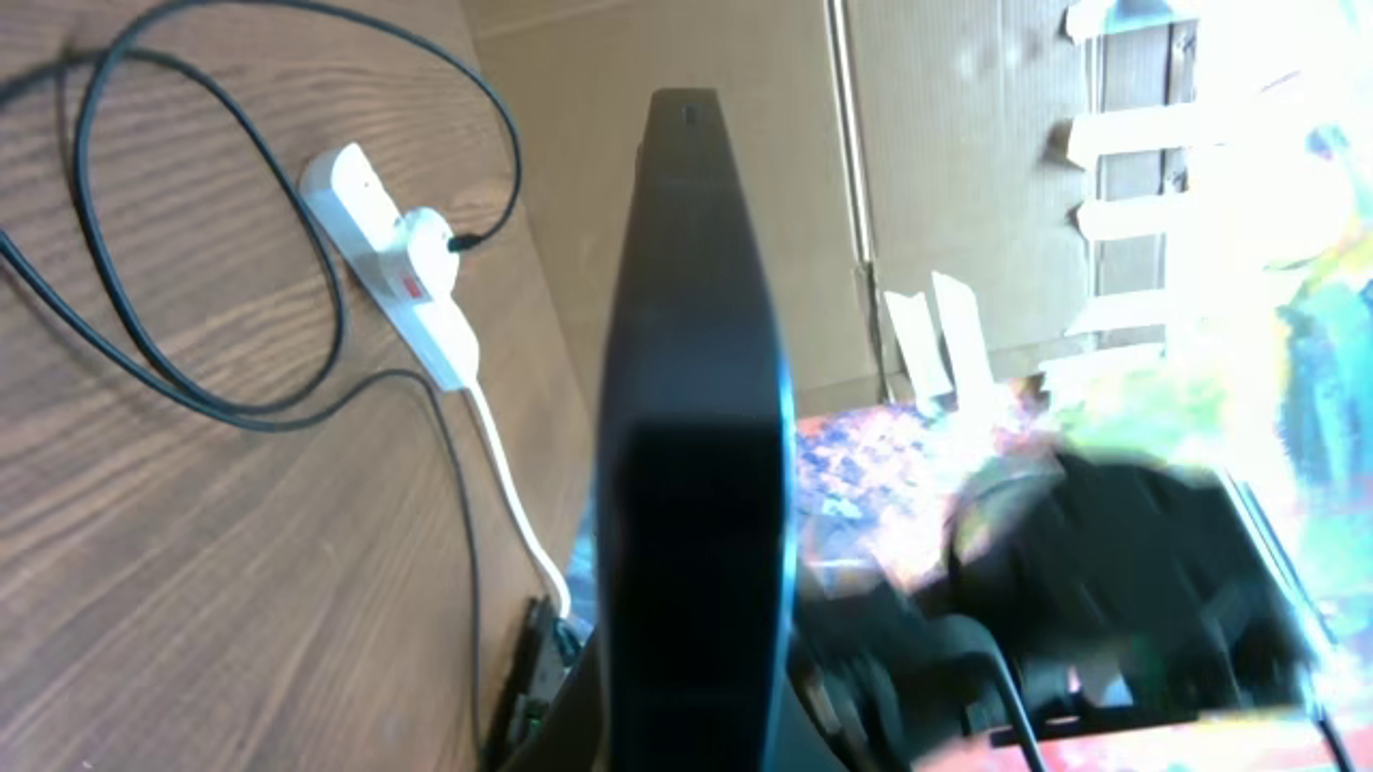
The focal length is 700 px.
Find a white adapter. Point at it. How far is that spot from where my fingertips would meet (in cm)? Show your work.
Where the fingertips would meet: pixel (681, 634), depth: about 9.5 cm
White adapter: pixel (393, 245), depth: about 46.7 cm
Forward = object depth - fingertip depth = 46.7 - 9.5 = 37.2 cm
Right of the fingertips: about -19.7 cm
Down from the fingertips: about -12.9 cm
Distance = sqrt(forward^2 + right^2 + down^2) = sqrt(37.2^2 + (-19.7)^2 + (-12.9)^2) = 44.0 cm
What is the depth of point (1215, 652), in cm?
18.3
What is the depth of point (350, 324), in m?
0.461
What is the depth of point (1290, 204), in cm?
91.7
